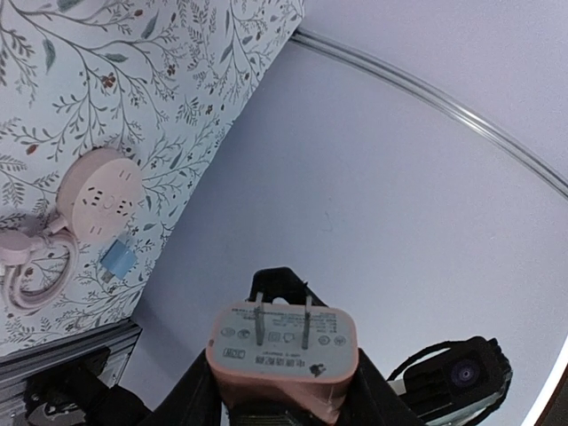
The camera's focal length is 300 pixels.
Give me the range from the camera to the point at (487, 251).
Answer:
Roughly 527 mm
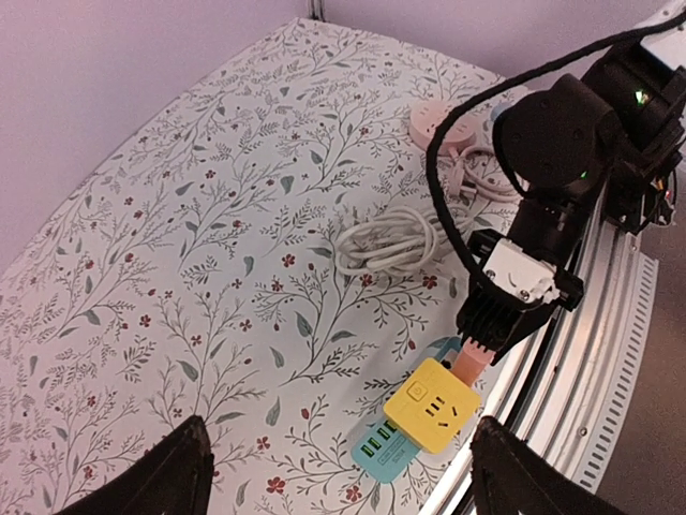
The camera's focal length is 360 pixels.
Give me the range from the camera to the point at (199, 411).
Answer:
Roughly 351 mm
